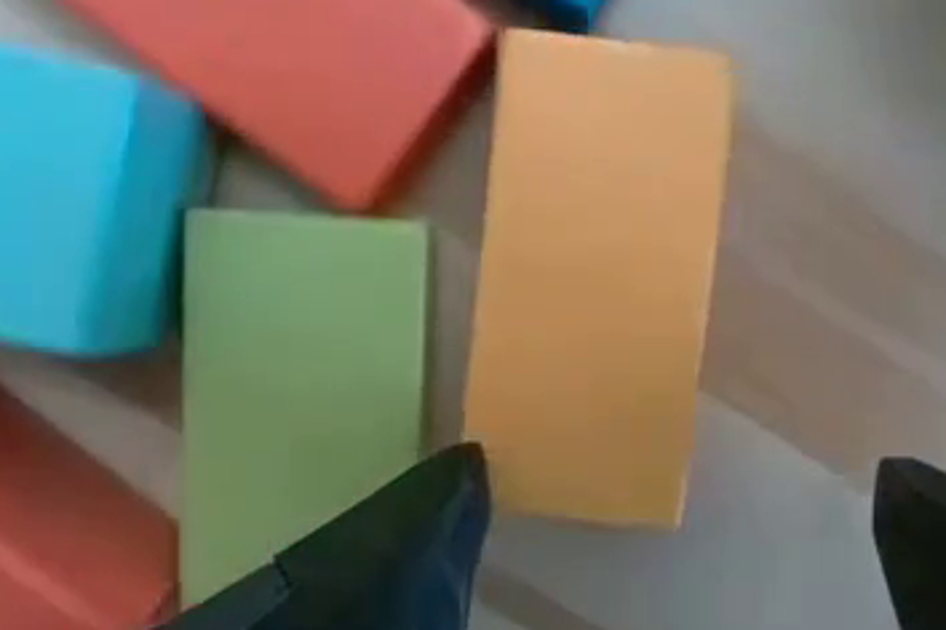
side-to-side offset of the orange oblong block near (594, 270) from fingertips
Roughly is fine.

Left by 0.01 m.

